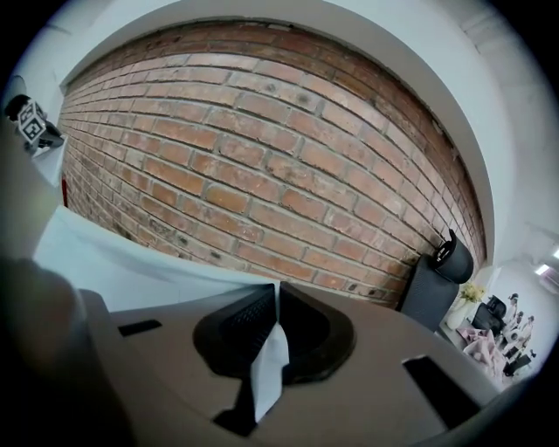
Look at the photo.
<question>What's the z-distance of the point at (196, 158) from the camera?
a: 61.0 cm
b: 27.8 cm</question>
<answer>b</answer>
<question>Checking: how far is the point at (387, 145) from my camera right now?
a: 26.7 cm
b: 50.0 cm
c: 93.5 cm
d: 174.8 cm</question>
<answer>a</answer>
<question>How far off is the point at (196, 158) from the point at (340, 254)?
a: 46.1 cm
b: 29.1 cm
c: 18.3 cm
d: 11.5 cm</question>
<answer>a</answer>
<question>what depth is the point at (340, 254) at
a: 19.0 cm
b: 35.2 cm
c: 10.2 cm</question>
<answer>b</answer>
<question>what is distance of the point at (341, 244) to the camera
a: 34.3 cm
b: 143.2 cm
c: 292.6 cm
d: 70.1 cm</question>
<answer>a</answer>
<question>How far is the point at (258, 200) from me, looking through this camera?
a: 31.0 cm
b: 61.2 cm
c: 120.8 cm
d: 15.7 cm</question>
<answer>a</answer>
